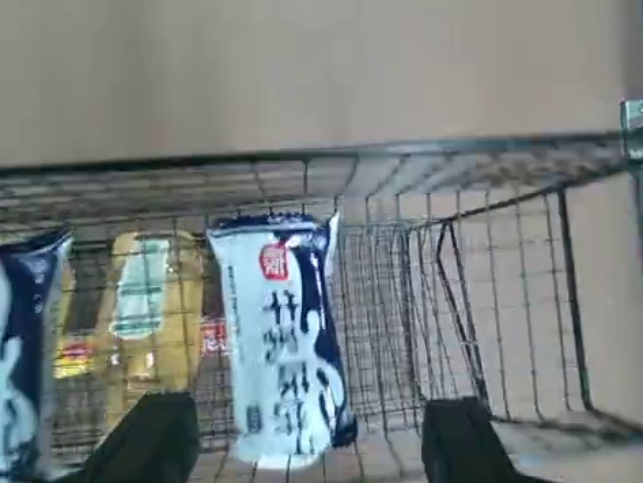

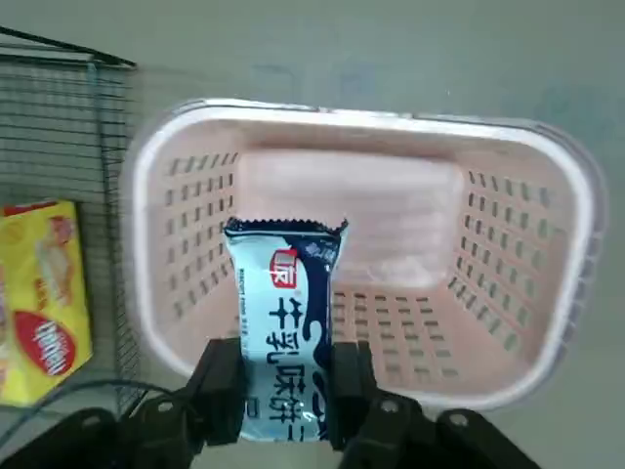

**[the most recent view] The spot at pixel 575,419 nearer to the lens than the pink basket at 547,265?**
no

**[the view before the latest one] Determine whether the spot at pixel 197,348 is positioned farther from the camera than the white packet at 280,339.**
yes

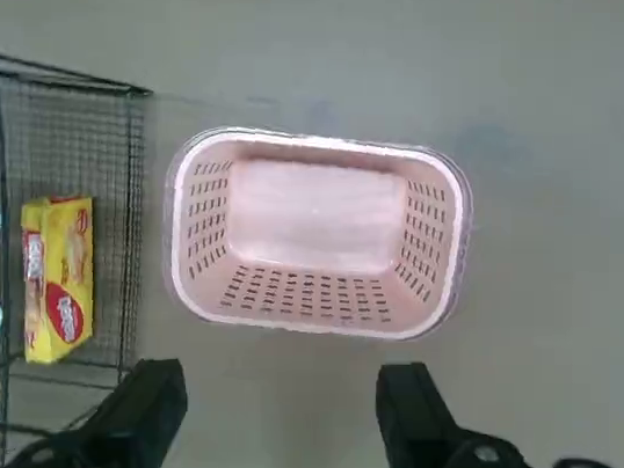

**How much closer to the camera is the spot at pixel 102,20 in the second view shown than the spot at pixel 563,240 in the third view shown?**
9.5 in

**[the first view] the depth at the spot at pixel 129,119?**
21.9 in

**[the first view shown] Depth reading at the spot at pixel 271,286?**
7.6 in

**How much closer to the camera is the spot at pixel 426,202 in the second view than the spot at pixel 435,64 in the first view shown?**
7.1 in

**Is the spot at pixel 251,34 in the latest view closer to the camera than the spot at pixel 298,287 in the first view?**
no

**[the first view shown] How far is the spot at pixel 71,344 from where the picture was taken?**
17.9 in

